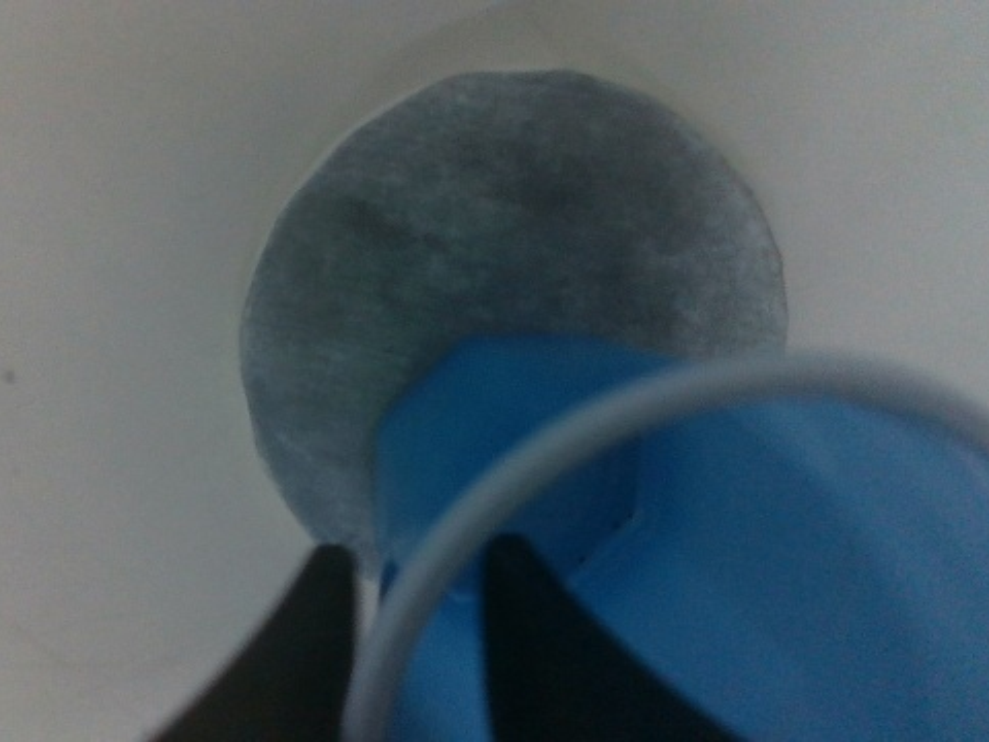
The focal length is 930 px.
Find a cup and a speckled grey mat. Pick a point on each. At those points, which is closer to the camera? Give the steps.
Cup: pixel (765, 557), depth ≈ 16.7 cm
Speckled grey mat: pixel (497, 246), depth ≈ 14.4 cm
Comparison: 14.4 < 16.7
Answer: speckled grey mat
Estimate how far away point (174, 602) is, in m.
0.160
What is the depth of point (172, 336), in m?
0.148
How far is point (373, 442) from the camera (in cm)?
15.0
